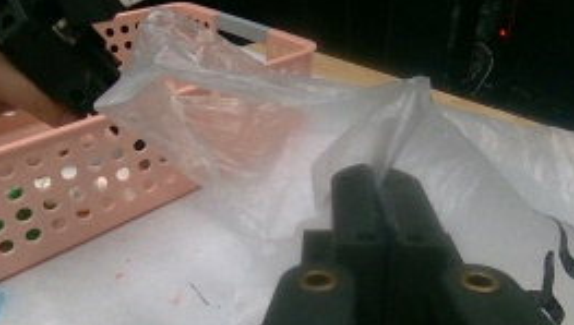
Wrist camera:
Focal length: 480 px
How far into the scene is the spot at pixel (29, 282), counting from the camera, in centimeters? about 28.7 centimeters
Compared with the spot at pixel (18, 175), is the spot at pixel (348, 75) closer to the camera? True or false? false
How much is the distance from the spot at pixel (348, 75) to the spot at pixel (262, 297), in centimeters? about 38.5 centimeters
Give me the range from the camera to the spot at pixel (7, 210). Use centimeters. about 27.3 centimeters
